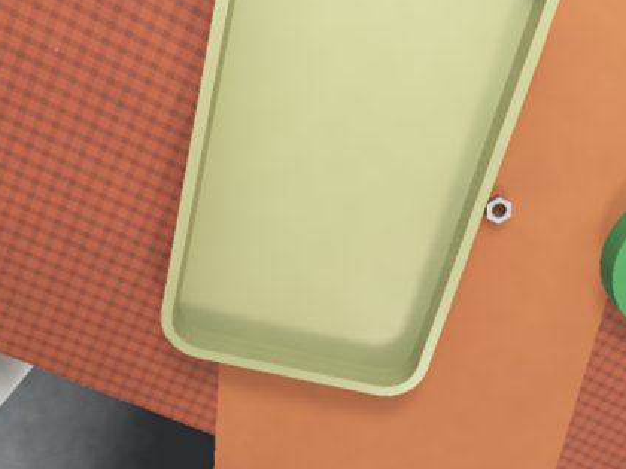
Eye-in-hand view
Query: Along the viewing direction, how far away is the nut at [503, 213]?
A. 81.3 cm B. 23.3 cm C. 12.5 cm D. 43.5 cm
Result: D
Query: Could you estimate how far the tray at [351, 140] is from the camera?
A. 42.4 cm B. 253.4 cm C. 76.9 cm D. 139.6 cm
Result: A
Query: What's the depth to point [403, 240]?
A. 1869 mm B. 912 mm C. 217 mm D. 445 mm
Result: D
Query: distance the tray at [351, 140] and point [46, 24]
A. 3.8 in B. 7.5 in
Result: B
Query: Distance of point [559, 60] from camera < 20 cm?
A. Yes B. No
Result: B
